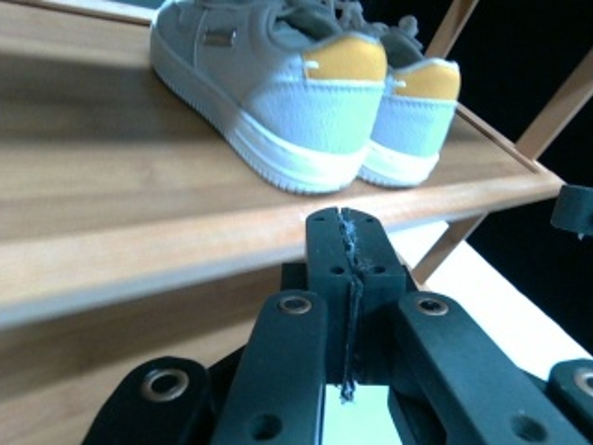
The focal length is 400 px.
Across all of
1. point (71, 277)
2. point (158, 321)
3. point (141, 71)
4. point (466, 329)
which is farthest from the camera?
point (158, 321)

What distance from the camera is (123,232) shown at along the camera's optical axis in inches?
5.33

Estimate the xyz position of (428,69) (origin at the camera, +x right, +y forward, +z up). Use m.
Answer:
(0.063, 0.188, 0.072)

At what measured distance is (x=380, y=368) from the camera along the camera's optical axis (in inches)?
3.38

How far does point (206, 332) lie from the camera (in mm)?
326

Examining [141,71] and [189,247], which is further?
[141,71]

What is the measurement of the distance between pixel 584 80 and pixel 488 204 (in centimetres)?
14.8

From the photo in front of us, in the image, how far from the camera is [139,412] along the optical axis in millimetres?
53

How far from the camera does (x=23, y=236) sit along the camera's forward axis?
121 millimetres

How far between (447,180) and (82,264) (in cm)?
21.6

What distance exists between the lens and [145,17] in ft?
0.89

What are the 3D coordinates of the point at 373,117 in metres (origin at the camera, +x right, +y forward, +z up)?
(0.036, 0.185, 0.048)

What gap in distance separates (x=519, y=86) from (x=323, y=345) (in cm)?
119.7

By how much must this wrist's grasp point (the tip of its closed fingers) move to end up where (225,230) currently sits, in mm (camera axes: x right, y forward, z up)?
(-39, 39, 4)

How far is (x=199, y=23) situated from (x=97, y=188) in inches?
3.81

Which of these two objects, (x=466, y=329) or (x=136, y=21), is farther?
(x=136, y=21)

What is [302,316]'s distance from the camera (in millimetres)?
71

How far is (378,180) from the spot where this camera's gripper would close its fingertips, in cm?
11.4

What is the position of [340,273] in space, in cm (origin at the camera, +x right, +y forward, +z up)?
(0.9, 8.6, -1.1)

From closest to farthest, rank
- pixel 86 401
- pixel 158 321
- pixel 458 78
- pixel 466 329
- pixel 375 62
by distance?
pixel 466 329
pixel 375 62
pixel 458 78
pixel 86 401
pixel 158 321

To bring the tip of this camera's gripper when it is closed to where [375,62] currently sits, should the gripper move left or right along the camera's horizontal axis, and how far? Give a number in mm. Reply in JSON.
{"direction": "right", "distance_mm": 20}

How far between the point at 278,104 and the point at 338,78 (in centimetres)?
2.7

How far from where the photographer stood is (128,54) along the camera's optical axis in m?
0.23

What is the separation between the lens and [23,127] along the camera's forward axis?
0.16m

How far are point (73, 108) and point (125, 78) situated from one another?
4.3 cm

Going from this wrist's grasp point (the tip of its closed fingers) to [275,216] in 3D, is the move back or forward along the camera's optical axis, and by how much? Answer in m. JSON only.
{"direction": "forward", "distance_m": 0.057}
